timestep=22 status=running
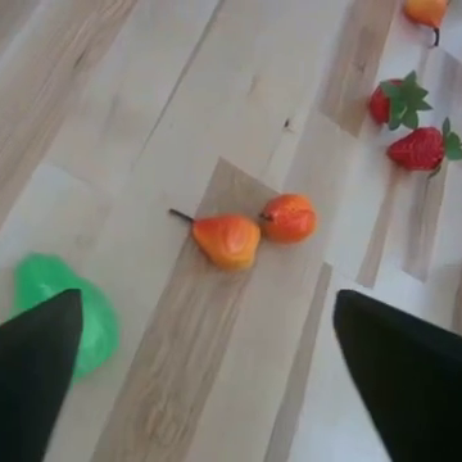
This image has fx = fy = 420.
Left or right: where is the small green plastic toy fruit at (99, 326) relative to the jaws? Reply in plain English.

Left, I think.

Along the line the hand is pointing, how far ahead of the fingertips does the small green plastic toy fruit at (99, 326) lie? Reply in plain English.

The small green plastic toy fruit at (99, 326) is 65 millimeters ahead.

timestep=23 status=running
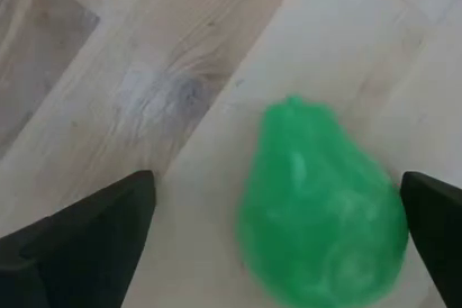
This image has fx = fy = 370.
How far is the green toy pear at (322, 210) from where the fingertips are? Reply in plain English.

It's 18 millimeters.

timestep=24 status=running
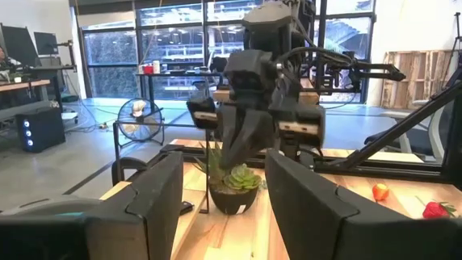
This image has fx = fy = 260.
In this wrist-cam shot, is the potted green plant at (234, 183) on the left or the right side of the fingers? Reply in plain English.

Right, judging by the image.

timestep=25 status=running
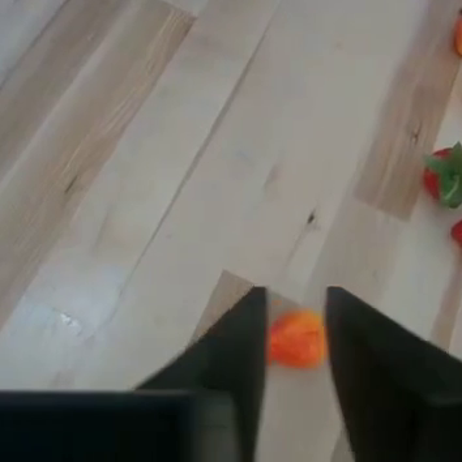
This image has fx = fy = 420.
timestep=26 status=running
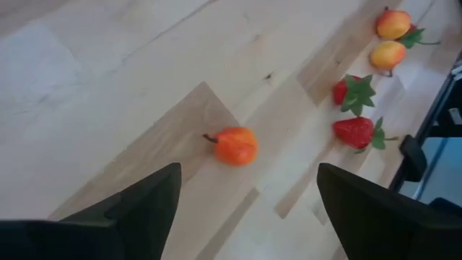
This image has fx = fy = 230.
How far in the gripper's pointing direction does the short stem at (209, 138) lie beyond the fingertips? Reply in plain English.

Close to 55 millimeters.

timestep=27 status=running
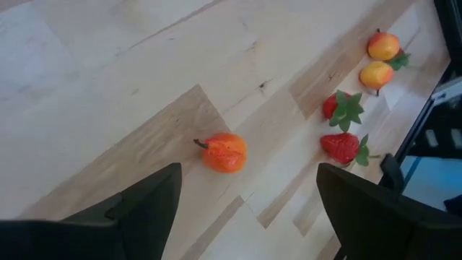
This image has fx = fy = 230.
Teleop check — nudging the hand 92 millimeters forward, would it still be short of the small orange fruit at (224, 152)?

no

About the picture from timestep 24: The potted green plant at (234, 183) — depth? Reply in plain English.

Roughly 506 millimeters from the viewpoint.

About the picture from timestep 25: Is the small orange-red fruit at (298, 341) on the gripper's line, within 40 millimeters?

no

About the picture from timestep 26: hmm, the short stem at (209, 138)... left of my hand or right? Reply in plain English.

Left, I think.

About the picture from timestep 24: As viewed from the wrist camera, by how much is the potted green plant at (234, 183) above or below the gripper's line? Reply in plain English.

238 millimeters down relative to the gripper axis.

